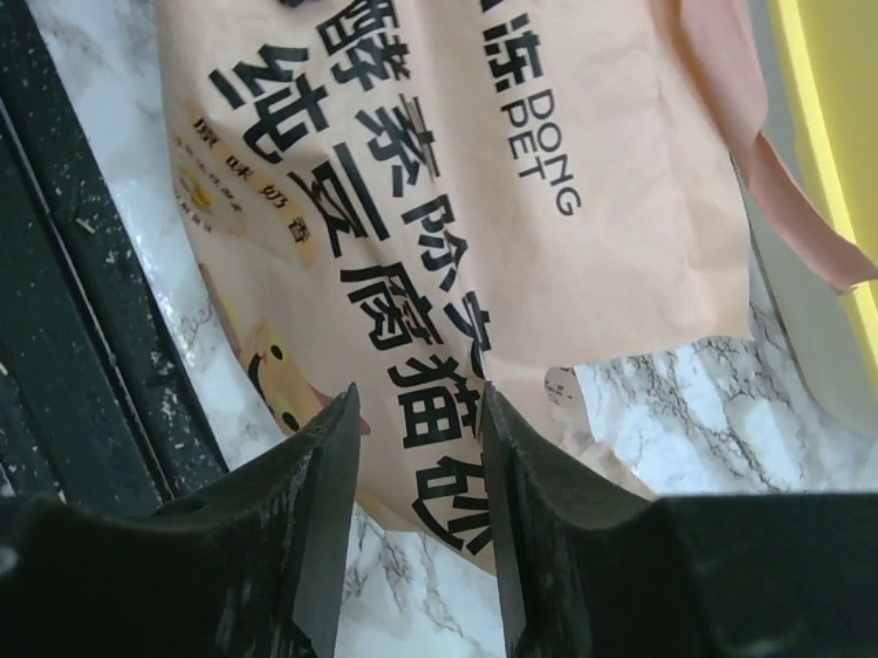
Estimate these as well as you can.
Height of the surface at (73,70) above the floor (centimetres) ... 0.0
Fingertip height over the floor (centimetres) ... 17.0
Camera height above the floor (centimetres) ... 31.7
